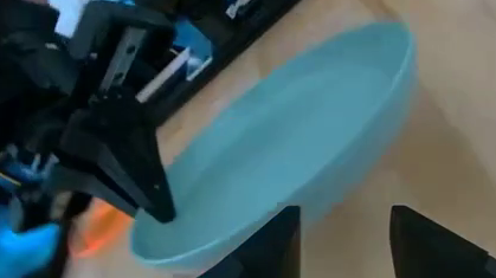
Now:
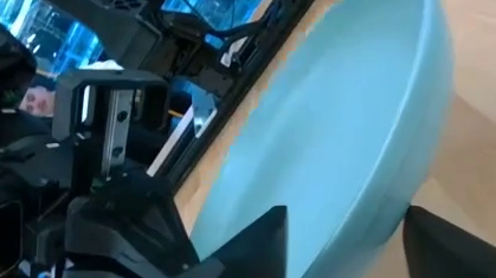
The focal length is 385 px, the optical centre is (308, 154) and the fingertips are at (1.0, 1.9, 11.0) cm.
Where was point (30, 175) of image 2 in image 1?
[35, 75]
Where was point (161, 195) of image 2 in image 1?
[147, 123]
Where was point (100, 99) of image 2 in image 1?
[114, 30]
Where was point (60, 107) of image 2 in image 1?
[84, 31]
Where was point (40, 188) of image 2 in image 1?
[44, 89]
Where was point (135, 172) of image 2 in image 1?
[128, 96]
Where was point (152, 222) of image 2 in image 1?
[134, 141]
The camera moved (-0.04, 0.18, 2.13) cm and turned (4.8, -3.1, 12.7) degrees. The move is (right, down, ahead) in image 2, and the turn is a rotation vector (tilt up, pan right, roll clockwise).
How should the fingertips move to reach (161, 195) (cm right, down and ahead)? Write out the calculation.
In image 1: (147, 123)
Lens distortion: small, but the shift is too small to rely on once the turn is undone
Depth: about 21.9 cm
Right of the camera = (x - centre x) * depth / focal length = (161 - 308) * 21.9 / 385 = -8.4 cm
Down from the camera = (y - centre y) * depth / focal length = (195 - 154) * 21.9 / 385 = 2.3 cm
From the fingertips = (right, down, depth) - fingertips = (-8.4, 2.3, 21.9) - (1.0, 1.9, 11.0) = (-9.4, 0.4, 10.9) cm
Between the fingers? no
